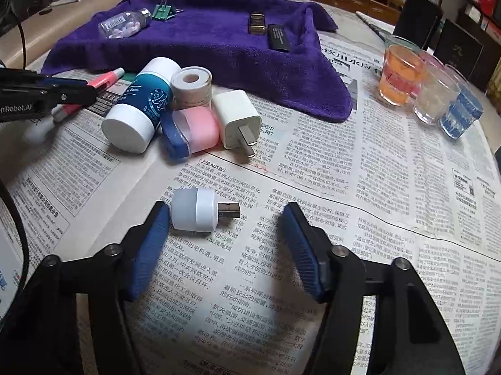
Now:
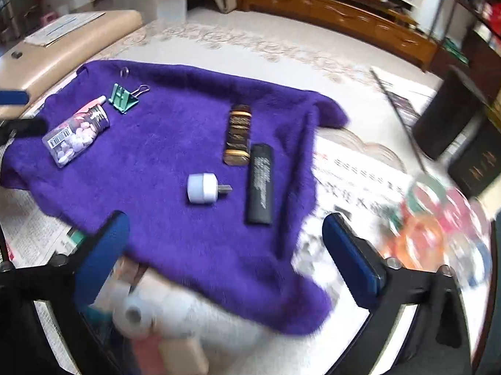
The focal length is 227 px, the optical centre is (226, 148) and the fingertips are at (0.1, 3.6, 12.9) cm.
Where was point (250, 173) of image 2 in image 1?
[269, 34]
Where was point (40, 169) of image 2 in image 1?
[97, 43]
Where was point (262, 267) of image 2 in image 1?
[289, 64]
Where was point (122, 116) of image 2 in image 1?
[164, 22]
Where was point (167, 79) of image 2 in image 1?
[197, 3]
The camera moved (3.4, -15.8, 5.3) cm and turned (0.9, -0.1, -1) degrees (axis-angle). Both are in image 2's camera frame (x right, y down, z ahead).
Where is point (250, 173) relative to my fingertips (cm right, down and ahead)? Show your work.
Match in image 1: (269, 34)
Lens distortion: too large to triangulate
Estimated depth ≈ 19.8 cm
Right of the camera = (x - centre x) × depth / focal length = (250 - 226) × 19.8 / 227 = 2.1 cm
Down from the camera = (y - centre y) × depth / focal length = (173 - 148) × 19.8 / 227 = 2.2 cm
From the fingertips = (right, down, depth) - fingertips = (2.1, 2.2, 19.8) - (0.1, 3.6, 12.9) = (2.0, -1.4, 6.9) cm
Between the fingers? no
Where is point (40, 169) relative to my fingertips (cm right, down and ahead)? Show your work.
Match in image 1: (97, 43)
Lens distortion: too large to triangulate
Estimated depth ≈ 19.4 cm
Right of the camera ≈ -21.3 cm
Down from the camera ≈ 2.3 cm
From the fingertips = (right, down, depth) - fingertips = (-21.3, 2.3, 19.4) - (0.1, 3.6, 12.9) = (-21.4, -1.3, 6.5) cm
Between the fingers? no
